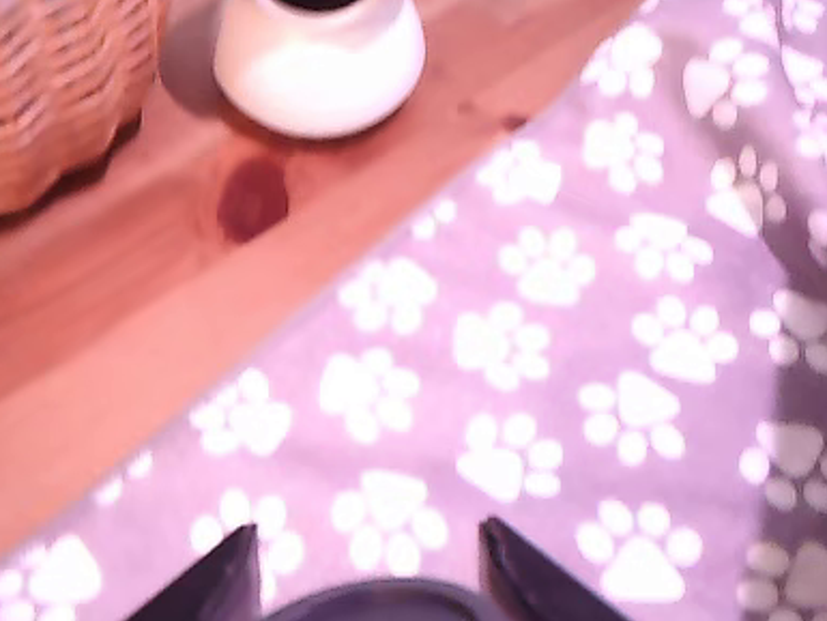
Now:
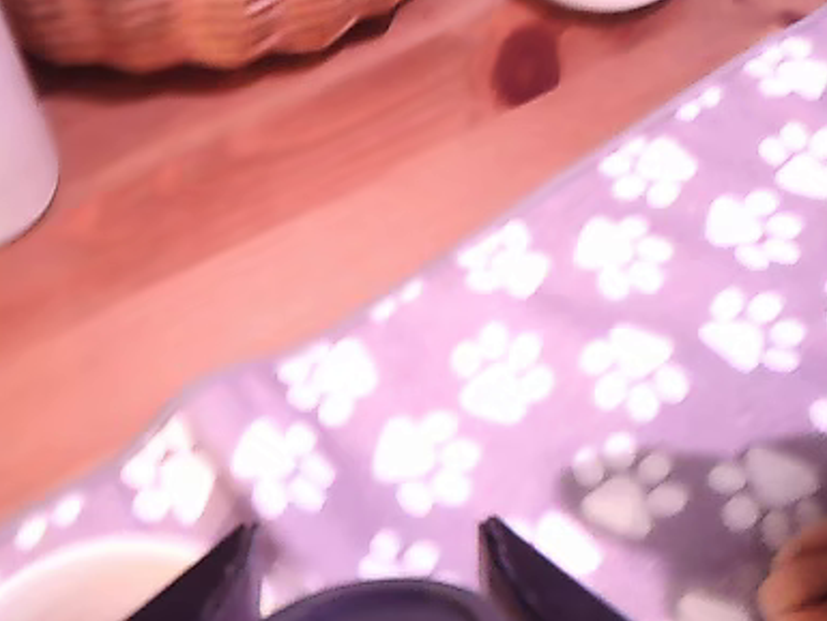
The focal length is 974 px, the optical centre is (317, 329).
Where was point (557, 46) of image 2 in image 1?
[284, 176]
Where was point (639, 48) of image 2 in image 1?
[368, 169]
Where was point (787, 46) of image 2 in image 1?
[516, 150]
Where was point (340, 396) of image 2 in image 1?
[61, 605]
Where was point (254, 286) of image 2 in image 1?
out of view
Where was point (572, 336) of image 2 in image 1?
[321, 490]
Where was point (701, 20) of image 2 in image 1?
[429, 133]
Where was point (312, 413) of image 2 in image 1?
out of view
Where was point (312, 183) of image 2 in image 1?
[25, 356]
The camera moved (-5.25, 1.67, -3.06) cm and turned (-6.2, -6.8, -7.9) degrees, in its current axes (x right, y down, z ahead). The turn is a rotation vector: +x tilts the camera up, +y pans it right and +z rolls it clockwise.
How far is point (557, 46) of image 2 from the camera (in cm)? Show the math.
Match in image 1: (284, 176)
Lens distortion: small
Without the rotation = (284, 176) rotated by (6.2, 6.8, 7.9) degrees = (430, 70)
Parallax in x = 430 − 557 = -127 px
Pixels from centre = 430 − 317 = 113 px
Depth = (focal length × move right − pixels from centre × move ahead) ÷ parallax = (974 × (-5.25) − 113 × (-3.06)) ÷ (-127) = (-5113.5 − (-345.78)) ÷ (-127) = -4767.72 ÷ (-127) = 37.5 cm
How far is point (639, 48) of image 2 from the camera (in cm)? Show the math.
Match in image 1: (368, 169)
Lens distortion: small
Without the rotation = (368, 169) rotated by (6.2, 6.8, 7.9) degrees = (518, 72)
Parallax in x = 518 − 639 = -121 px
Pixels from centre = 518 − 317 = 201 px
Depth = (focal length × move right − pixels from centre × move ahead) ÷ parallax = (974 × (-5.25) − 201 × (-3.06)) ÷ (-121) = (-5113.5 − (-615.06)) ÷ (-121) = -4498.44 ÷ (-121) = 37.2 cm
